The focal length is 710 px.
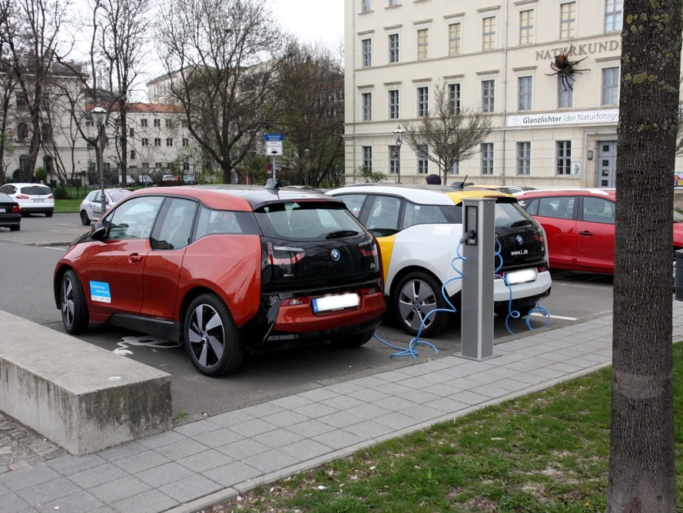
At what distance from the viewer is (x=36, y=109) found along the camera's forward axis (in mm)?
43872

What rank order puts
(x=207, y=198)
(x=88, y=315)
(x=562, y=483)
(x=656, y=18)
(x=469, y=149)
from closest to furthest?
(x=656, y=18), (x=562, y=483), (x=207, y=198), (x=88, y=315), (x=469, y=149)

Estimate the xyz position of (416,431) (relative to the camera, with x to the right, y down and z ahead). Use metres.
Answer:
(0.51, 1.20, 4.90)

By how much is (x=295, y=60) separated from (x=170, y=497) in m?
41.7

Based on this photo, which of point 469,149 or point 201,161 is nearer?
point 469,149

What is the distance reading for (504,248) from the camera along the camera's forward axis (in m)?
8.10

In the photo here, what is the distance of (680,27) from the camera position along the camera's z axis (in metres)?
2.93

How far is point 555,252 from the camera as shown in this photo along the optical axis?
40.8 ft

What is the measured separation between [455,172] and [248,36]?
1688 centimetres

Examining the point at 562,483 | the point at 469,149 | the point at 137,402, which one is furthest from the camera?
the point at 469,149

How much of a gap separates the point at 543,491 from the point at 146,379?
2.62m

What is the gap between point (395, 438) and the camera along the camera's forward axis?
476 cm

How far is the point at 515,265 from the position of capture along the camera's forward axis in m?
8.23

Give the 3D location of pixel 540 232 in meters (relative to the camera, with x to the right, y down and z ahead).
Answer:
(2.41, -0.29, 8.63)

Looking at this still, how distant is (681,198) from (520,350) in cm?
3426

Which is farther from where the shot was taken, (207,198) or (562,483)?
(207,198)

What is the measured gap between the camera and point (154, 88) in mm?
49407

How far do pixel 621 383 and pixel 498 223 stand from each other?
5.24 metres

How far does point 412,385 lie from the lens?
6083mm

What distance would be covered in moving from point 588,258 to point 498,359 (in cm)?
574

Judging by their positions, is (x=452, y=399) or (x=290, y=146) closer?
(x=452, y=399)

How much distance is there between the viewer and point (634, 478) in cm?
315

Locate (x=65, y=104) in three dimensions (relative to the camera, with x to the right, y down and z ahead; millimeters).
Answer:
(-23364, -12821, 60520)
